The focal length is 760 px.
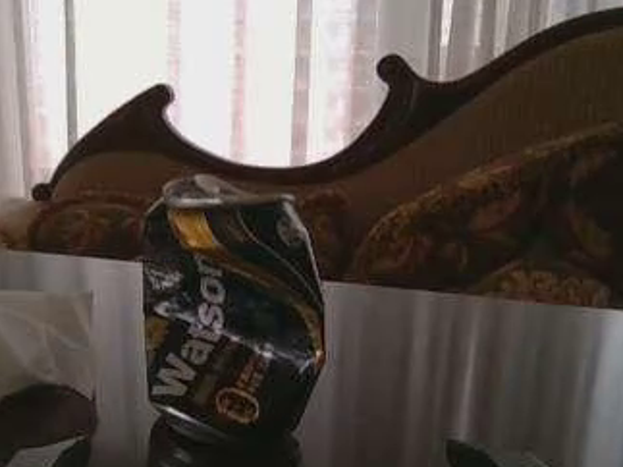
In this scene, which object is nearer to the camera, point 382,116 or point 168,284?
point 168,284

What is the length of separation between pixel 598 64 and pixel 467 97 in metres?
0.258

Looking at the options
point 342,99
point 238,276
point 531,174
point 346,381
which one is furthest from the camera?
point 342,99

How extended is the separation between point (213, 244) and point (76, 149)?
169.2cm

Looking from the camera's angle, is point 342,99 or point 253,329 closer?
point 253,329

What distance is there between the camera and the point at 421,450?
30.2cm

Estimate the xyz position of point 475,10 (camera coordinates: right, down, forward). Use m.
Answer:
(0.451, -0.620, 2.200)

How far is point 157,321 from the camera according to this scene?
12.19 inches

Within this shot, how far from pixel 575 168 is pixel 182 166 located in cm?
87.0

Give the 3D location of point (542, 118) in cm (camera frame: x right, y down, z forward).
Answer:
(46.0, -22.8, 158.4)

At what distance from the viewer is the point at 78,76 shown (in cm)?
241.8

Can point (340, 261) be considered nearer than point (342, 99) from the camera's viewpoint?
Yes

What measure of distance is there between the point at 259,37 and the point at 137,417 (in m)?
2.091

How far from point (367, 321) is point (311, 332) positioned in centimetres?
18.4

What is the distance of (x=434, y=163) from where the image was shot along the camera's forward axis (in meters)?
1.654

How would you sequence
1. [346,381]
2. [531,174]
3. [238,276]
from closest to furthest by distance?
[238,276]
[346,381]
[531,174]

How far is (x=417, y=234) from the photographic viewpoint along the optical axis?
1451 mm

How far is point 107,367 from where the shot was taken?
36.4 centimetres

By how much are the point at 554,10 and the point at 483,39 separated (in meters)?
0.195

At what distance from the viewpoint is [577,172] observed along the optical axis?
4.589ft

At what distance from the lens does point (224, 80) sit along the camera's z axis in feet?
7.673

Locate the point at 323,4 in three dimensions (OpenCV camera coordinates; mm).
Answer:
(28, -663, 2249)

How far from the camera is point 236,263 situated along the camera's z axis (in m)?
0.274
